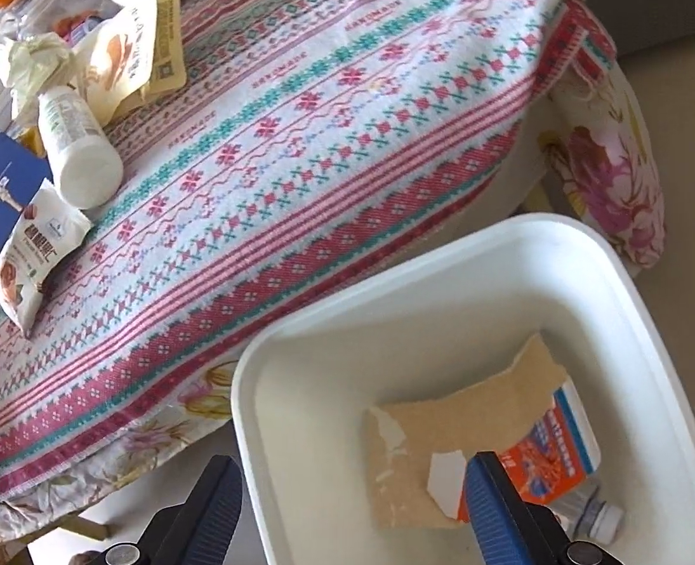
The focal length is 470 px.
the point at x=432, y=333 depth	12.6 in.
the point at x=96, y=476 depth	11.9 in.
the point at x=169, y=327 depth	9.7 in.
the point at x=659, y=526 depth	8.0 in.
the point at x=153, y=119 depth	13.2 in.
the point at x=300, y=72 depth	11.1 in.
